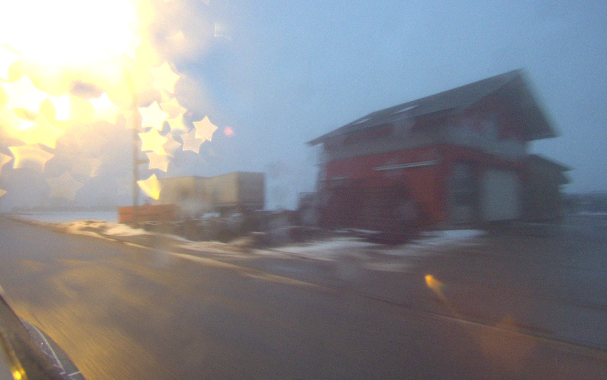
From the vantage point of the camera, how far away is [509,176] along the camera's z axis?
17822mm

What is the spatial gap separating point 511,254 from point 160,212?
1488 centimetres

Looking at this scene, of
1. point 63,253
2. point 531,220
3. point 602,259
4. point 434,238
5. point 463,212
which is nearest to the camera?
point 602,259

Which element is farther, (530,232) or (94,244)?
(530,232)

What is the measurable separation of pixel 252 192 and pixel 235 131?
54.1 ft

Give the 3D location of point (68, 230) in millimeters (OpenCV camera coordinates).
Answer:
(-9670, 1677, 13253)

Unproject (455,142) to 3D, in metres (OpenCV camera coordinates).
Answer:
(6.83, -1.98, 13.75)

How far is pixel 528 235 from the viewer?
10.9m

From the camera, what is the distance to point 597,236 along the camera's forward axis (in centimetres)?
1062

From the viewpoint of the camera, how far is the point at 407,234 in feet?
31.2

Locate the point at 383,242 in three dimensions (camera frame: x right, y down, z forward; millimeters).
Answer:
(2461, 1494, 9156)

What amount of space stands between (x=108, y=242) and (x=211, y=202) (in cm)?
867

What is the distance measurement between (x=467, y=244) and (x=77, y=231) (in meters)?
14.7

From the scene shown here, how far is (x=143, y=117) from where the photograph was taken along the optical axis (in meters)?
2.88

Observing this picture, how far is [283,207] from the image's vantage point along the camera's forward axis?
58.0 ft

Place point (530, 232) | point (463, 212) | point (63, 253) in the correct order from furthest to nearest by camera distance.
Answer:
point (463, 212), point (530, 232), point (63, 253)

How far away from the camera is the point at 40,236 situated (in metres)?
11.9

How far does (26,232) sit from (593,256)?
19.6m

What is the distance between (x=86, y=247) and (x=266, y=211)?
997 cm

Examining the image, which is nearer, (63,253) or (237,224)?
(63,253)

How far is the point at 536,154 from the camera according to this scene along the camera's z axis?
61.9 feet

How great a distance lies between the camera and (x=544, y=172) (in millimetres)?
19883

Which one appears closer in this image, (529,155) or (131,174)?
(131,174)
